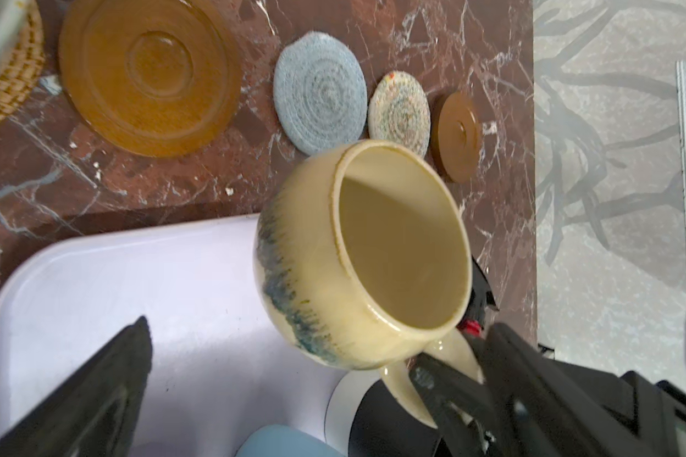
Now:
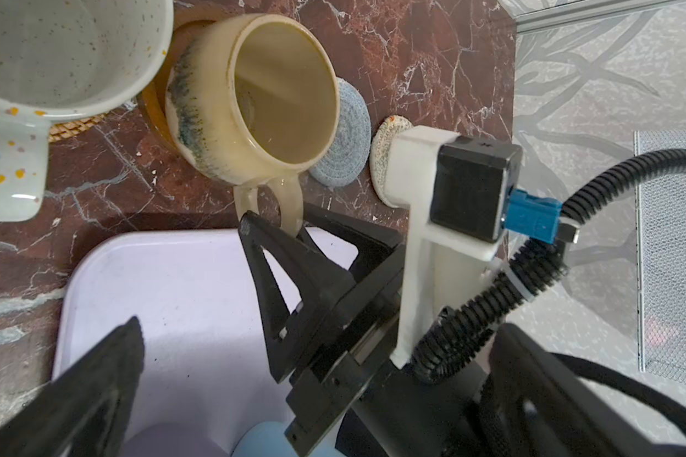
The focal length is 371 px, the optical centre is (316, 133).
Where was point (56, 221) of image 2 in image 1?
out of view
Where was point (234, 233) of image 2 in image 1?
[208, 224]
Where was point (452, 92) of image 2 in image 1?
[461, 40]
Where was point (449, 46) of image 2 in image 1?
out of view
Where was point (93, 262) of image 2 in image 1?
[25, 278]
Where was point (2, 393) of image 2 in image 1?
out of view
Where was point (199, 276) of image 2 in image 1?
[168, 278]
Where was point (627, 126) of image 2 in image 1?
[666, 58]
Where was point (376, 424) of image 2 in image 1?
moved
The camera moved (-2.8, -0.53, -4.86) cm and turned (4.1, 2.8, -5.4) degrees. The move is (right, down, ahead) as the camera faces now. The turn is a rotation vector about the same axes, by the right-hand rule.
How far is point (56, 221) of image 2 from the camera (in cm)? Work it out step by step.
Match in image 1: out of view, so can't triangulate
Estimated depth ≈ 21.6 cm
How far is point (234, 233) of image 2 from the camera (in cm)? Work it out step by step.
Match in image 1: (208, 224)
Lens distortion: small, but non-square pixels can throw off triangulation
Estimated depth ≈ 28.9 cm
